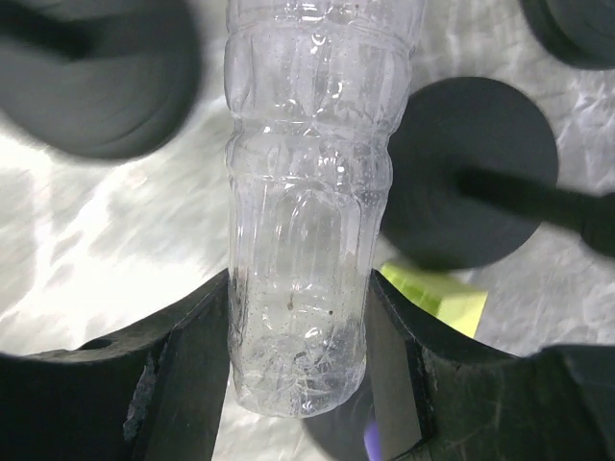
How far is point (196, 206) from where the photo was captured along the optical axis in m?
0.211

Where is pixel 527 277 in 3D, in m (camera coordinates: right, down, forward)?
(0.137, 0.031, 0.242)

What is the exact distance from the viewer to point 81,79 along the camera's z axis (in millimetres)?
173

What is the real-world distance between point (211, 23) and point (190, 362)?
16.7 cm

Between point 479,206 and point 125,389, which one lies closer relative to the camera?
point 125,389

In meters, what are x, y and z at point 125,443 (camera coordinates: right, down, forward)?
(-0.034, 0.038, 0.067)

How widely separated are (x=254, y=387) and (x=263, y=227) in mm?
55

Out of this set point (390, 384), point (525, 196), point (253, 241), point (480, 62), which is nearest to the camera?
point (390, 384)

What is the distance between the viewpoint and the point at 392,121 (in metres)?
0.117

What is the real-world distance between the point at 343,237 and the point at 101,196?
6.01 inches

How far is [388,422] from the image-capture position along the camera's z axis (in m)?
0.098

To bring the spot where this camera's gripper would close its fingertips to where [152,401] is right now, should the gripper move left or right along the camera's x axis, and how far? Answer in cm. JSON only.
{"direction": "left", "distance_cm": 2.6}

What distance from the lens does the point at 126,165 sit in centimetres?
20.1

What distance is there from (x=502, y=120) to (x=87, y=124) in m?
0.211

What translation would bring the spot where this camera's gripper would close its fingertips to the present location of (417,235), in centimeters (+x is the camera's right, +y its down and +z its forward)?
(6.3, -1.4, 6.4)

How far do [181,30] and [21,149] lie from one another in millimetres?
105

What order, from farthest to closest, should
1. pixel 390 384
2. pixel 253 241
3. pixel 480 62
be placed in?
pixel 480 62
pixel 253 241
pixel 390 384

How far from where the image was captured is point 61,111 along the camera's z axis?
17.7 cm

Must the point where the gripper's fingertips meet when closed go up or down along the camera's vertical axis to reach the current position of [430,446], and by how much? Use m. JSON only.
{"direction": "down", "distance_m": 0.022}

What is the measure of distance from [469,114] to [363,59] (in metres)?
0.116

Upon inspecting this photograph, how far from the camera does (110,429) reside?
0.061 m

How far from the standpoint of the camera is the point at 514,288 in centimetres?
24.3

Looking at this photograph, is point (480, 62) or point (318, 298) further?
point (480, 62)

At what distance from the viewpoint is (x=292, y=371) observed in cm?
12.7

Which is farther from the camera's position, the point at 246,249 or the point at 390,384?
the point at 246,249

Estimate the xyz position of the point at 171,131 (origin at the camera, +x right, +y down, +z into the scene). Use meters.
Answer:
(-0.073, -0.050, 0.191)

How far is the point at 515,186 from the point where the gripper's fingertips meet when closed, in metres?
0.098
